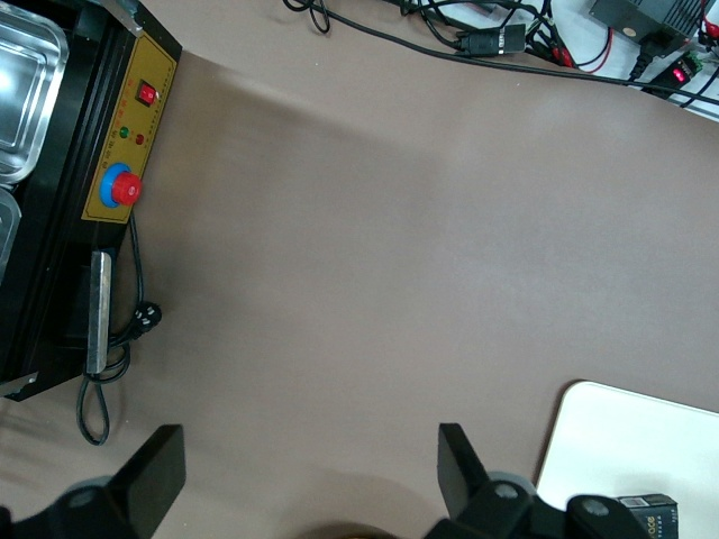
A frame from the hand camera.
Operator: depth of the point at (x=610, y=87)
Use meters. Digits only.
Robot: 0.576
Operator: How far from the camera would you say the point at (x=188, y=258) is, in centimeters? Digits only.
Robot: 57.4
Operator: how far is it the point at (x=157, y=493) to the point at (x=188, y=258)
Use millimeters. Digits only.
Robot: 498
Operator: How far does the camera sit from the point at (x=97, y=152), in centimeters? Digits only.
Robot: 42.7
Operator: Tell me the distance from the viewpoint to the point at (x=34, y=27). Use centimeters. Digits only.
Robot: 40.1
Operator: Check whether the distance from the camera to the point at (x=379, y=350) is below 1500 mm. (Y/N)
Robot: Y
